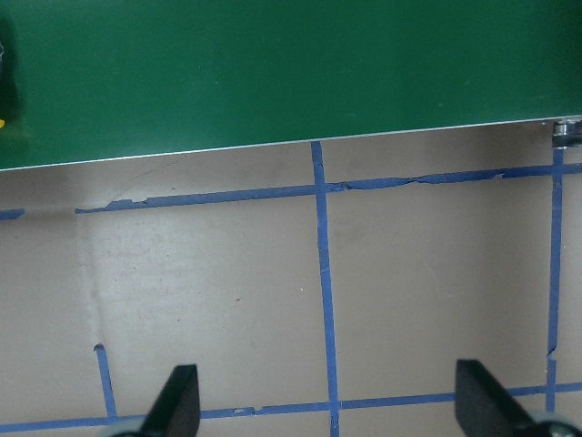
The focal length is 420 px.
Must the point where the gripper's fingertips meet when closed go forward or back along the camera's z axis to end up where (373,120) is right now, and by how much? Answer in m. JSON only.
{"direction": "forward", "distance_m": 0.183}

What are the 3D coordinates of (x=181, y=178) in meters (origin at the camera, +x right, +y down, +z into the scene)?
(-0.112, -0.040, 0.426)

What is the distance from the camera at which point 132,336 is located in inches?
17.97

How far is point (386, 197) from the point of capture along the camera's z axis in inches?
16.88

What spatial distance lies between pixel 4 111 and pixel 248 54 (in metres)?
0.207

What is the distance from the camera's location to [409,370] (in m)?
0.463

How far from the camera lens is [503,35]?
0.335 m

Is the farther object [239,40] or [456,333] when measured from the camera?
[456,333]

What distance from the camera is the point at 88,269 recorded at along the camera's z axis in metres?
0.443

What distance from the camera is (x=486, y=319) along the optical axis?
45.2 cm

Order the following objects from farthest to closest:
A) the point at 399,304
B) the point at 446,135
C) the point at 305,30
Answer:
the point at 399,304 → the point at 446,135 → the point at 305,30

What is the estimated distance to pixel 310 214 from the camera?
43.2 centimetres

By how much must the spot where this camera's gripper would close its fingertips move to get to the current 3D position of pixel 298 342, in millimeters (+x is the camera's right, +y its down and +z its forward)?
(-5, 77, 297)

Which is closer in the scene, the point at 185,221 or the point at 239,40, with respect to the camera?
the point at 239,40

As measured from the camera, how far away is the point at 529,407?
1.542 ft

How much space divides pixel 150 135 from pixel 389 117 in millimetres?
196

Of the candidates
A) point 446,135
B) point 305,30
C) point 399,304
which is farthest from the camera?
point 399,304

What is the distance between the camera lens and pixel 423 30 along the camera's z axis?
13.16 inches

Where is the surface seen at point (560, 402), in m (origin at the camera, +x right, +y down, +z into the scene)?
(0.299, 0.206, 0.469)

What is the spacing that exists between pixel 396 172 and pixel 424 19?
143 millimetres

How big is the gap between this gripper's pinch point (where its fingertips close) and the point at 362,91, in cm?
24.6

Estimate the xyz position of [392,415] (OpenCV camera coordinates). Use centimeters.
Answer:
(11.1, 22.0, 47.2)

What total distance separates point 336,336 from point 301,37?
29.9 cm

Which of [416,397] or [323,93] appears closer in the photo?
[323,93]

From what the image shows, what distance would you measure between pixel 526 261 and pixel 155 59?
407 mm

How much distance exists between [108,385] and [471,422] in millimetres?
441

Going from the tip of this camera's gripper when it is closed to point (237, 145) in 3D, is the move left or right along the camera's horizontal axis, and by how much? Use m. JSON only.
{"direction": "left", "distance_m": 0.057}
